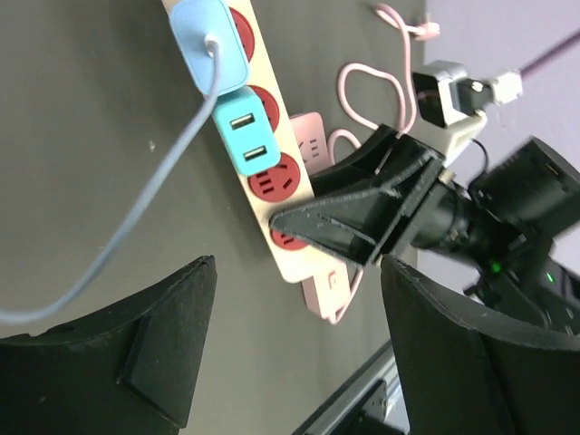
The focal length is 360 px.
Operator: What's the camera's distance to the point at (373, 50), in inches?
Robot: 17.6
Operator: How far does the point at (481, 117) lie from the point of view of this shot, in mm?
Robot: 249
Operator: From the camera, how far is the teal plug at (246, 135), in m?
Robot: 0.181
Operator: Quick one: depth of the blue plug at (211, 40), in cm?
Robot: 15.5
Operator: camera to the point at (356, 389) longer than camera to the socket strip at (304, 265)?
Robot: Yes
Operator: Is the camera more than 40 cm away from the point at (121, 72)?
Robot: No
